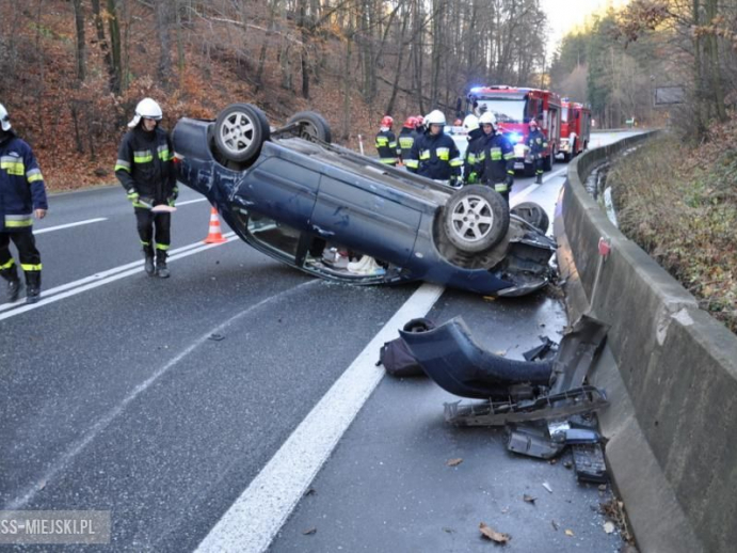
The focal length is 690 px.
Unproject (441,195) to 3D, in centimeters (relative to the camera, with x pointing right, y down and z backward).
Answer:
(73, -81, -696)

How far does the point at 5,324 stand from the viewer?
5337 millimetres

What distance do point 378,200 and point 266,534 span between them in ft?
13.4

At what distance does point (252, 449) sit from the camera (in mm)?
3461

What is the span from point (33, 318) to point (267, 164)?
2.50m

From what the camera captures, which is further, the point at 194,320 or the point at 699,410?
the point at 194,320

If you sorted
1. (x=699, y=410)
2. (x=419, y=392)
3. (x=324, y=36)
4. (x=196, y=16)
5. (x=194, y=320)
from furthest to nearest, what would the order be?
(x=324, y=36), (x=196, y=16), (x=194, y=320), (x=419, y=392), (x=699, y=410)

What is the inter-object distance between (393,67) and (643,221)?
44907 mm

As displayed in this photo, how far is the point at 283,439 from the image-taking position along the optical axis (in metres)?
3.58

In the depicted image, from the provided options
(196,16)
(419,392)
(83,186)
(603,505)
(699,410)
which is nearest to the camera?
(699,410)

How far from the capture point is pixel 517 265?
20.9 feet

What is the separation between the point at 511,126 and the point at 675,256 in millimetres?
15733

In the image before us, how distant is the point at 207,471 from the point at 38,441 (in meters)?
0.95

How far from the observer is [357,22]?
126 ft

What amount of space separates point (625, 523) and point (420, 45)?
40.0 m

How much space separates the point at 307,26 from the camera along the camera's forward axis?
31315 mm

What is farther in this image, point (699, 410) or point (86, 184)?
point (86, 184)

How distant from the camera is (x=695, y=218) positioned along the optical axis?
6793 millimetres

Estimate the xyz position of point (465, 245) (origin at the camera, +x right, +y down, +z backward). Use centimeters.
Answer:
(87, -28, -620)

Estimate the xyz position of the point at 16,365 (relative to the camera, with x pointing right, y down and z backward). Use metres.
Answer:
(-2.31, 0.58, -4.47)

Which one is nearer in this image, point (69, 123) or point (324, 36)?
point (69, 123)

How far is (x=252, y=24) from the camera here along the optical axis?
27.9 meters

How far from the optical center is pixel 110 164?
18.4m
